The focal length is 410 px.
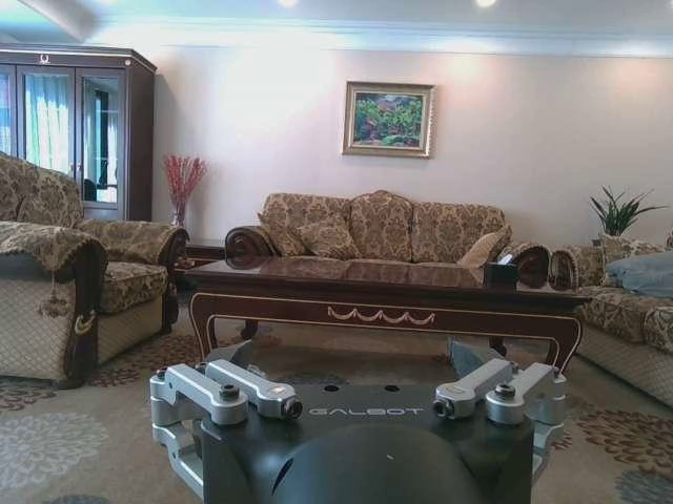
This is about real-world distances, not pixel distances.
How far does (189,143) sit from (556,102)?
331.8 centimetres

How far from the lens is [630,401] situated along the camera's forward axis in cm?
186.2

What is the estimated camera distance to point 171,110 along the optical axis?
381.4cm

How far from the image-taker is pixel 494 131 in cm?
363.3

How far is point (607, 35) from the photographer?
138.79 inches

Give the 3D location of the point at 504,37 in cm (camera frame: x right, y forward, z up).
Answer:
(151.4, 357.9, 191.4)

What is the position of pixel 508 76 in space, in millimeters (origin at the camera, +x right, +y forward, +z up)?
(1556, 3595, 1578)

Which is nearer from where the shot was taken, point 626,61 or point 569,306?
point 569,306

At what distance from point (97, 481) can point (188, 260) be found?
174.4 cm

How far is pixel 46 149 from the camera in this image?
354.7 centimetres

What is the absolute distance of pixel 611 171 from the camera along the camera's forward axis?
357.6 centimetres

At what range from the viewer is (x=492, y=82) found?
11.836ft

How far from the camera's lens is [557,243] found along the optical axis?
3.60m

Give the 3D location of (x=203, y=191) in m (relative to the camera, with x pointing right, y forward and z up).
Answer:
(-1.199, 3.855, 0.595)

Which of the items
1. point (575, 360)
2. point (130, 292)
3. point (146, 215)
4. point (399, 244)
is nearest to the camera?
point (130, 292)

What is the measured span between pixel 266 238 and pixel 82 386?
1568mm

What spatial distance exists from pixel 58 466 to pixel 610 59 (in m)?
4.61

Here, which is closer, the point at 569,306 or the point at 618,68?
the point at 569,306

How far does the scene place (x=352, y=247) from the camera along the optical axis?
11.010ft

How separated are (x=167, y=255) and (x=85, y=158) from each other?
1.82m

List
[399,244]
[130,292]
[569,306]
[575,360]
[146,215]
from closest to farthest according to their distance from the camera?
[569,306] → [130,292] → [575,360] → [399,244] → [146,215]

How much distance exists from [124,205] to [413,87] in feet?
8.91

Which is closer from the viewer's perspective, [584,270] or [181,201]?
[584,270]
